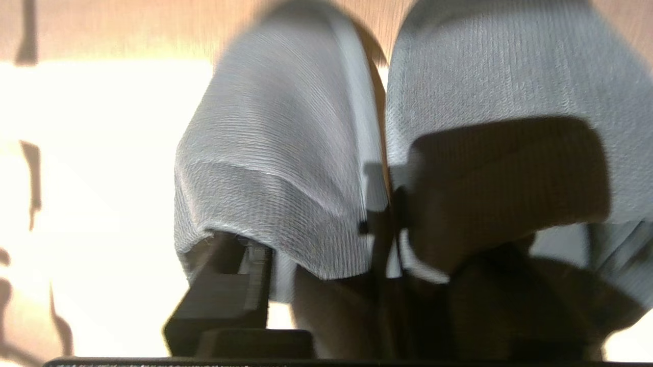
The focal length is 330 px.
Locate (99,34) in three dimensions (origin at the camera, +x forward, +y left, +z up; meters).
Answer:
(0.254, 0.179, 0.115)

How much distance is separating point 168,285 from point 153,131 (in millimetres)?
135

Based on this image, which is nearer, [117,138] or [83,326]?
[117,138]

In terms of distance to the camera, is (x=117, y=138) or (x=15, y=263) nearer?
(x=117, y=138)

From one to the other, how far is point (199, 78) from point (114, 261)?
19.4 cm

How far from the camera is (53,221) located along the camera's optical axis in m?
0.315

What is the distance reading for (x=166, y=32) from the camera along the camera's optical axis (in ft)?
0.780

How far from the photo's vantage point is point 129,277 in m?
0.303

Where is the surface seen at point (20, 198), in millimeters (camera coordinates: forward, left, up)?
(320, 303, -15)

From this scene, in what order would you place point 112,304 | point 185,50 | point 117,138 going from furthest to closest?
point 112,304 > point 117,138 > point 185,50

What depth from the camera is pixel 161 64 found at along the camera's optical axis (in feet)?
0.803

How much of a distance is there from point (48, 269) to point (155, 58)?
0.254 metres

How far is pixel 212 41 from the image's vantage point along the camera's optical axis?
0.230 metres

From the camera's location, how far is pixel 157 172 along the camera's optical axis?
0.268 m

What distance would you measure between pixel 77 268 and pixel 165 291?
10.4 centimetres

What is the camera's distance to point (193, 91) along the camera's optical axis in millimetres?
242

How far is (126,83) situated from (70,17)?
0.231ft

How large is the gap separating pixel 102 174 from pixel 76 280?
124 millimetres

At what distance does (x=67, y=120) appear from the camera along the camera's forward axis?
282 millimetres

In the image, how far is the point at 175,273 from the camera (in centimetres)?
28.7

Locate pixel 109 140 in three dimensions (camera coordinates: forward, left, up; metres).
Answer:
(0.274, 0.184, 0.036)

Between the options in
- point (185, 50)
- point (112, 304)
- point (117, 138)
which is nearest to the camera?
point (185, 50)
